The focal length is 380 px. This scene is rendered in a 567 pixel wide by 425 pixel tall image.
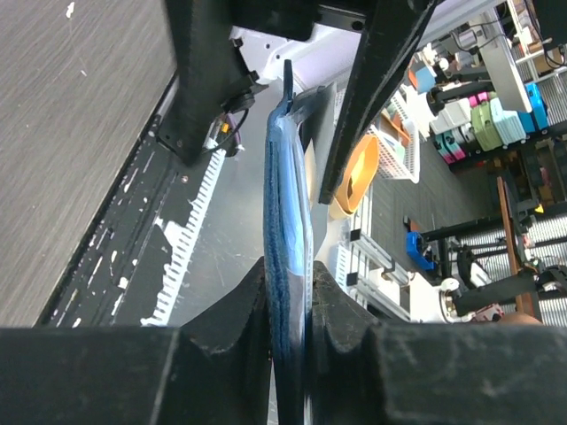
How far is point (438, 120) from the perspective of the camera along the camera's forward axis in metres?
4.466

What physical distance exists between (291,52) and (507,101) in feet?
2.590

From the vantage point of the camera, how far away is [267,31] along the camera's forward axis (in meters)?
0.182

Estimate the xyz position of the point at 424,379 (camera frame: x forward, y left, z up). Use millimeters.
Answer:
(31, -12, -14)

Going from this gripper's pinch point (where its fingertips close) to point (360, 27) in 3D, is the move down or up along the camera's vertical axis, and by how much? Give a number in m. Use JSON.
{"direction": "up", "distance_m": 0.105}

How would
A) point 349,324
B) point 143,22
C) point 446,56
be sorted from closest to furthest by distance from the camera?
point 349,324, point 143,22, point 446,56

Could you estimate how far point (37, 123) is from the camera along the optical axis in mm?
435

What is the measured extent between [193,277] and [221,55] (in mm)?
411

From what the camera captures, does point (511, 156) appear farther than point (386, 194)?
Yes

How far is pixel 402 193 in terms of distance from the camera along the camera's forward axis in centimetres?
346.4

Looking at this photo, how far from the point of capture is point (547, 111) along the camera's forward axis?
4.290 m

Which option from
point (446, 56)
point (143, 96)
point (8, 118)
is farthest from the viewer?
point (446, 56)

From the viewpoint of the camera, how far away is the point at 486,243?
3.658 meters

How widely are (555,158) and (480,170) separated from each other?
101.7cm

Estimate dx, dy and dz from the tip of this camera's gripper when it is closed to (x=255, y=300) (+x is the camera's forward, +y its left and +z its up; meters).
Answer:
(-0.054, 0.009, -0.003)

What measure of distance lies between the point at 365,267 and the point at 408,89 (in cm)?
78.1

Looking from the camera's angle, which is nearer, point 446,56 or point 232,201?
point 232,201

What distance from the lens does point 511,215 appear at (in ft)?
8.914

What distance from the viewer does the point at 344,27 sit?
0.586 ft

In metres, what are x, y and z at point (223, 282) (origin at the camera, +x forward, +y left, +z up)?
(0.572, 0.088, -0.103)

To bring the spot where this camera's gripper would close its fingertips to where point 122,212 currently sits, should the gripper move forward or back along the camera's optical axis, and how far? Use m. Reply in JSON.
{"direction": "forward", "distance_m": 0.333}

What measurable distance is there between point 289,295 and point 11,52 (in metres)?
0.501

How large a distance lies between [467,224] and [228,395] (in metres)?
3.662

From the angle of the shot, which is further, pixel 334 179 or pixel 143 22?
pixel 143 22

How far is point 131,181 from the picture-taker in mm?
503

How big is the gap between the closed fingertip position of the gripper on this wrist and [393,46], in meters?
0.085

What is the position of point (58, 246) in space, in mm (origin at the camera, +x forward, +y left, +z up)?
(415, 242, -37)
